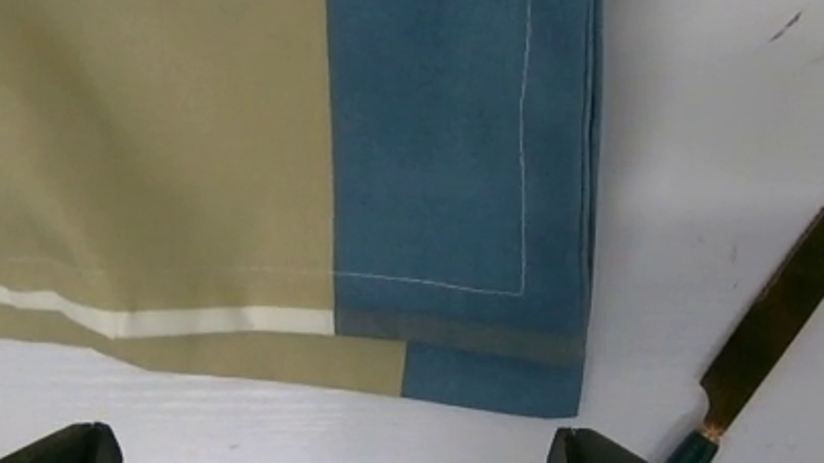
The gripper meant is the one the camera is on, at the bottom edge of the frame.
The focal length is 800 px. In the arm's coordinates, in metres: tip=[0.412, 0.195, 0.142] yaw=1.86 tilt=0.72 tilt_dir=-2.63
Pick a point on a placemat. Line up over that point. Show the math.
Placemat: pixel (200, 84)
Going straight down, the gripper lands at: (414, 340)
Gap right in the picture ≈ -0.065 m
Gap up in the picture ≈ 0.081 m
Picture right, in the arm's axes = (cos(yaw), sin(yaw)) = (cos(1.86), sin(1.86)) = (-0.285, 0.958)
Picture up, in the arm's axes = (-sin(yaw), cos(yaw)) = (-0.958, -0.285)
Move = gap right × picture right + gap up × picture up = -0.065 × (-0.285, 0.958) + 0.081 × (-0.958, -0.285) = (-0.059, -0.085) m
Goal = tip + move = (0.412, 0.195) + (-0.059, -0.085) = (0.353, 0.110) m
Distance to move = √((-0.059)² + (-0.085)²) = 0.103 m
Lined up before the move (within 0.02 m)? 0.103 ≥ 0.02, so no
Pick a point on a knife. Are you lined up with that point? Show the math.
Knife: pixel (812, 280)
Going straight down, the gripper lands at: (414, 340)
Gap right in the picture ≈ 0.123 m
Gap up in the picture ≈ 0.021 m
Picture right, in the arm's axes = (cos(yaw), sin(yaw)) = (cos(1.86), sin(1.86)) = (-0.285, 0.958)
Picture up, in the arm's axes = (-sin(yaw), cos(yaw)) = (-0.958, -0.285)
Move = gap right × picture right + gap up × picture up = 0.123 × (-0.285, 0.958) + 0.021 × (-0.958, -0.285) = (-0.055, 0.112) m
Goal = tip + move = (0.412, 0.195) + (-0.055, 0.112) = (0.357, 0.307) m
Distance to move = √((-0.055)² + 0.112²) = 0.125 m
Lined up (within 0.02 m)? 0.125 ≥ 0.02, so no
